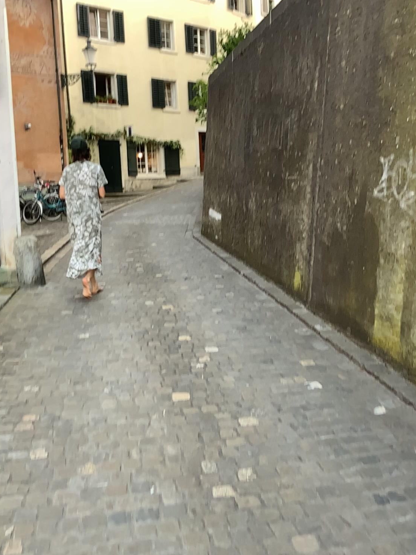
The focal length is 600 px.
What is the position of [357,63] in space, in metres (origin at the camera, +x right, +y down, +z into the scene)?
(1.16, -1.66, 4.58)

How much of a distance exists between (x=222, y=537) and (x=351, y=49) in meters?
3.81

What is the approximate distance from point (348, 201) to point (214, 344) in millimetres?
1548

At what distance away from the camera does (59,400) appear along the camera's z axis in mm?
3600

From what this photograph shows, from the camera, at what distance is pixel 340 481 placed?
2.73 m

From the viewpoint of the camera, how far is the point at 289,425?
10.8 feet

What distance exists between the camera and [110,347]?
180 inches

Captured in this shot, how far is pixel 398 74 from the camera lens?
13.0ft

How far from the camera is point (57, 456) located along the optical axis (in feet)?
9.73

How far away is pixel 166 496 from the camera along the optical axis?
264 centimetres

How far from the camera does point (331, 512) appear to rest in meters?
2.51

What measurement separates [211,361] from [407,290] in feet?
4.67

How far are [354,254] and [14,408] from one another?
2.67 m

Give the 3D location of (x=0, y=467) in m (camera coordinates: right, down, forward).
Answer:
(-0.97, 0.89, 2.88)

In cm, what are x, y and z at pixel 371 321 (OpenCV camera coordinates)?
(117, 32, 433)

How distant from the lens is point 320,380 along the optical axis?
154 inches
